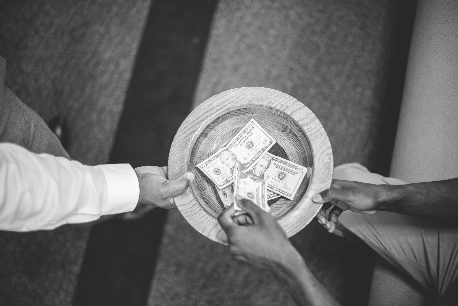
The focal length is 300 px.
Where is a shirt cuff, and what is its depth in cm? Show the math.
Position in the image: (120, 188)
Edges: (119, 163), (121, 212)
Size in pixels = sqrt((121 - 119)**2 + (212 - 163)**2) = 49 px
Physical size ~ 9.3 cm
Depth = focal length * physical size / size in pixels = 300 * 9.3 / 49 = 56.9 cm
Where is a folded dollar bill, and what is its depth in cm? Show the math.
Position in the image: (237, 154)
Edges: (209, 177), (265, 131)
Size in pixels = sqrt((265 - 209)**2 + (177 - 131)**2) = 72 px
Physical size ~ 15.4 cm
Depth = focal length * physical size / size in pixels = 300 * 15.4 / 72 = 64.2 cm
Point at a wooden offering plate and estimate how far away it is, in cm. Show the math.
Position in the image: (223, 128)
Edges: (168, 164), (329, 144)
Size in pixels = sqrt((329 - 168)**2 + (164 - 144)**2) = 162 px
Physical size ~ 33.3 cm
Depth = focal length * physical size / size in pixels = 300 * 33.3 / 162 = 61.7 cm
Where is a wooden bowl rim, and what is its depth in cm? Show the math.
Position in the image: (221, 109)
Edges: (169, 162), (331, 150)
Size in pixels = sqrt((331 - 169)**2 + (162 - 150)**2) = 162 px
Physical size ~ 32.5 cm
Depth = focal length * physical size / size in pixels = 300 * 32.5 / 162 = 60.2 cm
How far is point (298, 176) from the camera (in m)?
0.62
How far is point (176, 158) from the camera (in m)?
0.62
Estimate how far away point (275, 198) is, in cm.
64.4
